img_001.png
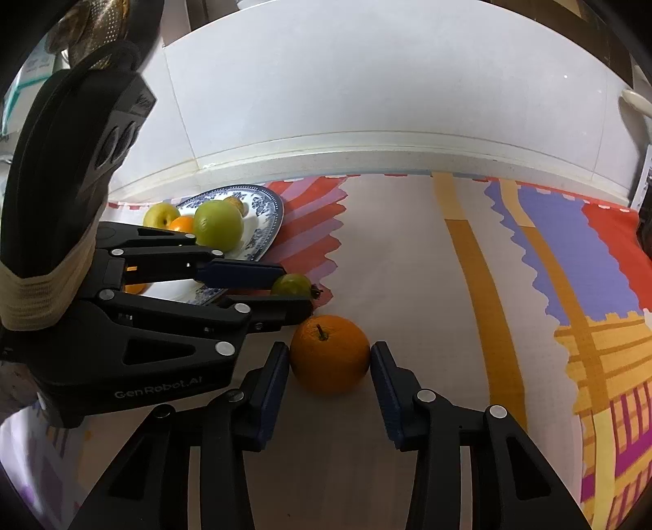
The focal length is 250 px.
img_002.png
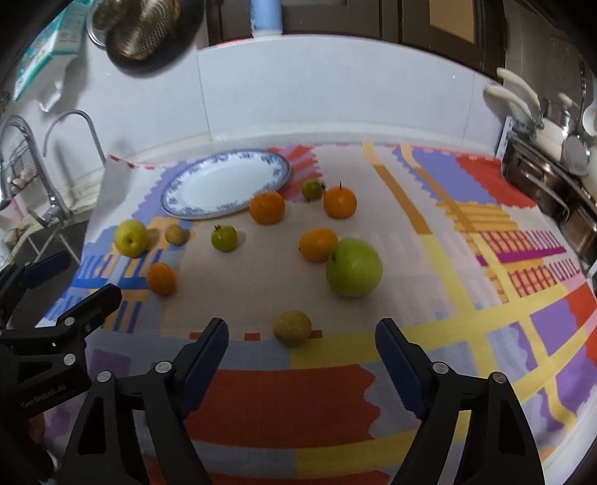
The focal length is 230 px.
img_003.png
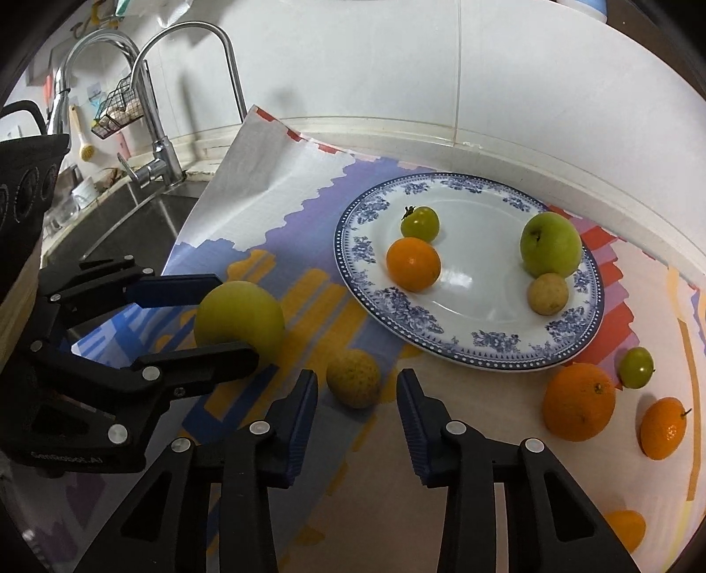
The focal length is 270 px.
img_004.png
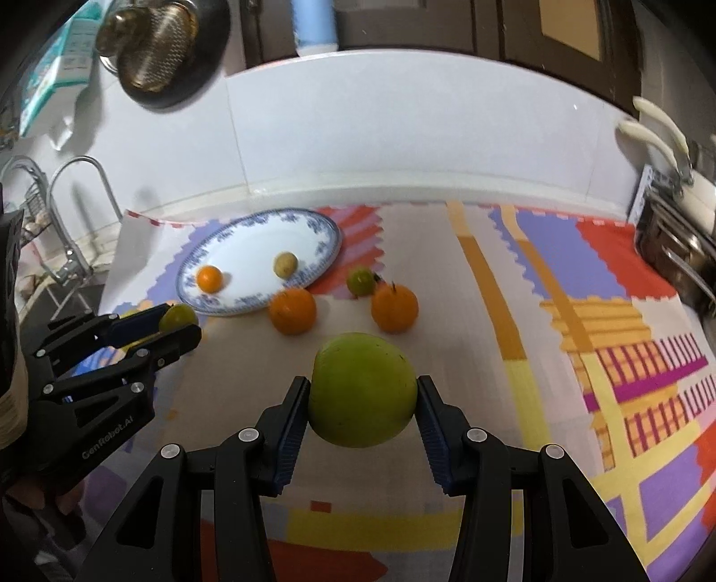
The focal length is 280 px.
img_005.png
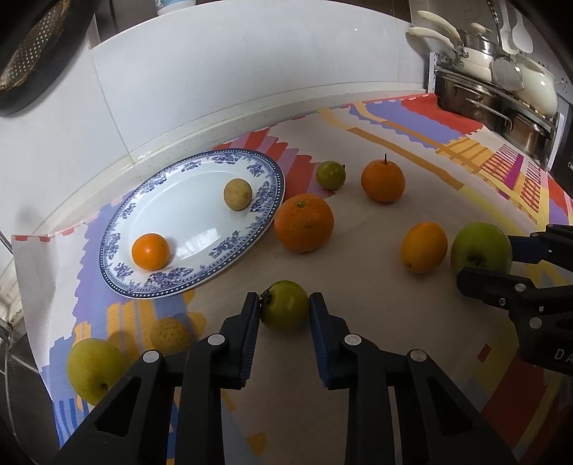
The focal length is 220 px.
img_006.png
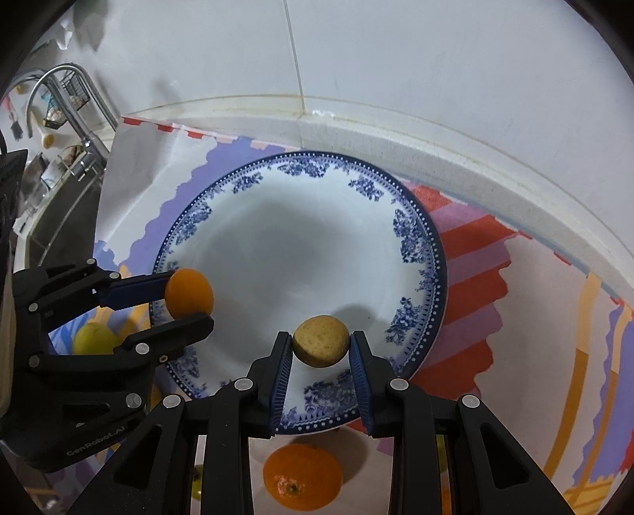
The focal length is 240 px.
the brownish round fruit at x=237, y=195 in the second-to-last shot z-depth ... 18.2 centimetres
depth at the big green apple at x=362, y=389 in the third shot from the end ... 9.1 centimetres
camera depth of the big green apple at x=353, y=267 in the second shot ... 16.9 centimetres
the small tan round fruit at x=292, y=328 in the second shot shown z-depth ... 15.6 centimetres
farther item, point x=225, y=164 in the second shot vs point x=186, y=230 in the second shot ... point x=225, y=164 in the second shot
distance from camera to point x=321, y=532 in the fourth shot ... 12.2 centimetres
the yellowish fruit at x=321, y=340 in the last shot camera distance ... 10.8 centimetres
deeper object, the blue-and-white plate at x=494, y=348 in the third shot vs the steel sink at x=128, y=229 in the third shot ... the steel sink
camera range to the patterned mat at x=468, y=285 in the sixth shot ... 14.7 centimetres
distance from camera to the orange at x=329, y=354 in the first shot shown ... 10.3 centimetres
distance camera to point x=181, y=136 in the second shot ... 38.5 centimetres
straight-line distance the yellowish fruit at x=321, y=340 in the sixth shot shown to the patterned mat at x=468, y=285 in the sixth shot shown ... 11.2 centimetres
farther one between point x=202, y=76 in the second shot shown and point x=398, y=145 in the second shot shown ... point x=398, y=145 in the second shot shown
